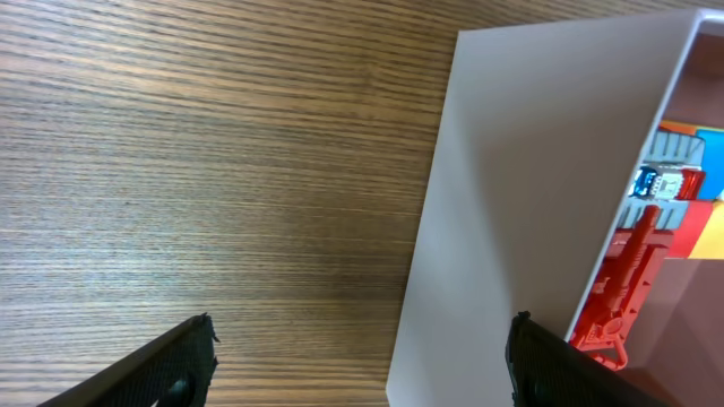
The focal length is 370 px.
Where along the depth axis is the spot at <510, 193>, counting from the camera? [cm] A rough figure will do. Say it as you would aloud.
Eleven centimetres
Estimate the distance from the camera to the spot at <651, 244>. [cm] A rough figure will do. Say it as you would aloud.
Twelve centimetres
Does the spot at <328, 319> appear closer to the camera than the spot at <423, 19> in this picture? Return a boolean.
False
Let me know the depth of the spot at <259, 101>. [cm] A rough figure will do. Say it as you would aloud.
Fourteen centimetres
